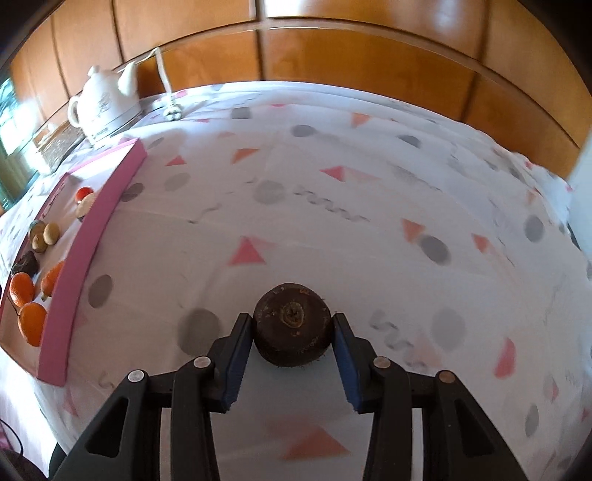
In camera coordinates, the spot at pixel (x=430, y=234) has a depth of 0.17 meters.
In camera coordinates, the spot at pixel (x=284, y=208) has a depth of 0.19 meters.
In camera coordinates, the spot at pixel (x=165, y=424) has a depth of 0.09 meters.
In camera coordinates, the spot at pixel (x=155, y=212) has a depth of 0.19 meters.
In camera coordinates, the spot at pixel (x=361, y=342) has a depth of 0.09 meters.
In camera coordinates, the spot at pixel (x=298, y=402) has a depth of 0.11 meters.
